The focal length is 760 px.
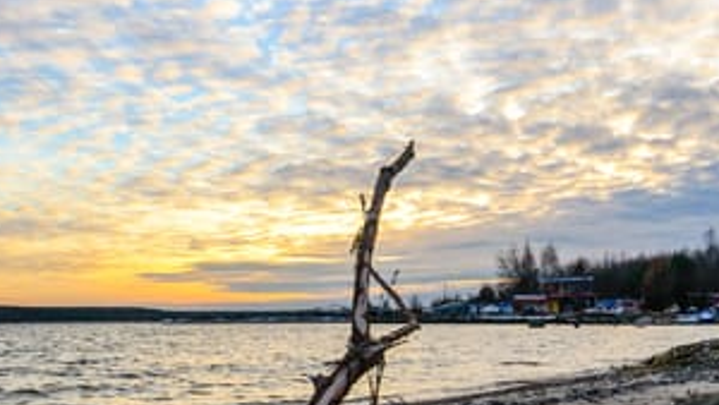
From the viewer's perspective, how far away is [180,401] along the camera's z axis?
19142 mm

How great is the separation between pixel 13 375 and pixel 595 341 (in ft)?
136

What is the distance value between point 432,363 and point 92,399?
16.9 m

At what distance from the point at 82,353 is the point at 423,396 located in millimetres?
30409

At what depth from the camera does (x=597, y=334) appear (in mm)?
72002

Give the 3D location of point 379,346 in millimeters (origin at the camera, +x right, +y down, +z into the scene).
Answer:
(109, 768, 4020)

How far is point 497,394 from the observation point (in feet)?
59.6

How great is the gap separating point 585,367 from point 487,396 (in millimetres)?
12250

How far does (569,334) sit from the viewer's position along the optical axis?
243 feet

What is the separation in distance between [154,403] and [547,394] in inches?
371

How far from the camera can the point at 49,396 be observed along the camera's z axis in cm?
2000

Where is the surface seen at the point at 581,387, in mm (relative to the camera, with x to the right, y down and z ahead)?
(5501, 4599, 18754)

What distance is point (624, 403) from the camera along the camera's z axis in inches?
494

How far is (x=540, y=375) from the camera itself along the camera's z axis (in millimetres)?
25366

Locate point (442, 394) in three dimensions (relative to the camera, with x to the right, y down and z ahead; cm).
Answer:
(210, 488, 1918)

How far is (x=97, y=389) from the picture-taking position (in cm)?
2196

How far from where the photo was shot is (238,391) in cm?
2149

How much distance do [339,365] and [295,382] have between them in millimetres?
21206
